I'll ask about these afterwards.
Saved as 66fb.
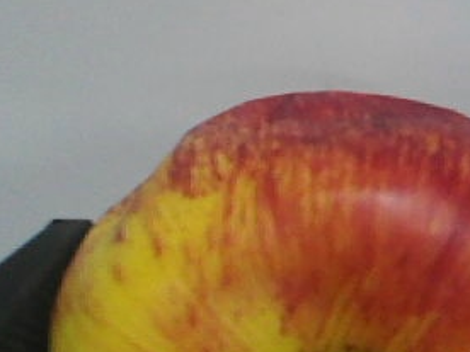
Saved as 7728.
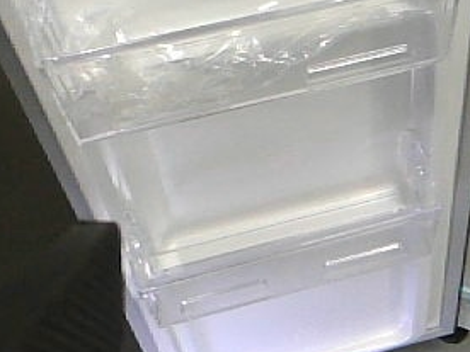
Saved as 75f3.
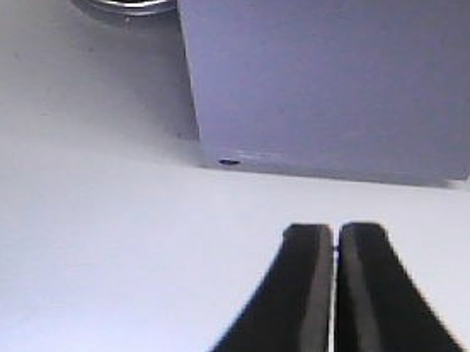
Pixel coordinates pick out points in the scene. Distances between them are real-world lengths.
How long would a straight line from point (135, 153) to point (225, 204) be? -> ~14.8 cm
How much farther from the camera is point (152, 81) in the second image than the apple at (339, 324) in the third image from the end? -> 50.3 cm
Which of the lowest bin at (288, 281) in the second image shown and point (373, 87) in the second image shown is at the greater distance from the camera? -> the lowest bin at (288, 281) in the second image shown
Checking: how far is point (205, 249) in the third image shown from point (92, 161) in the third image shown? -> ~19.7 cm
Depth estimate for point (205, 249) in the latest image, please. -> ~115.9 cm
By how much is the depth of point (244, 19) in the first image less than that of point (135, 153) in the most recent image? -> 103.8 cm
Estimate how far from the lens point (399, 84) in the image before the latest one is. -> ~74.0 cm
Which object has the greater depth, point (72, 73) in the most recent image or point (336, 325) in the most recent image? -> point (72, 73) in the most recent image
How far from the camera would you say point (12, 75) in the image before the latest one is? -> ~61.5 cm
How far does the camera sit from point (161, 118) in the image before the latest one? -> ~61.2 cm
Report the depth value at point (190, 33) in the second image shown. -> ~59.3 cm
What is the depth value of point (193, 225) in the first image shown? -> ~9.4 cm
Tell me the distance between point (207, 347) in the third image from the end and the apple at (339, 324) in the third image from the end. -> ~1.4 cm
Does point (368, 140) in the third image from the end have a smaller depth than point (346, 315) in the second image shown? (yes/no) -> yes
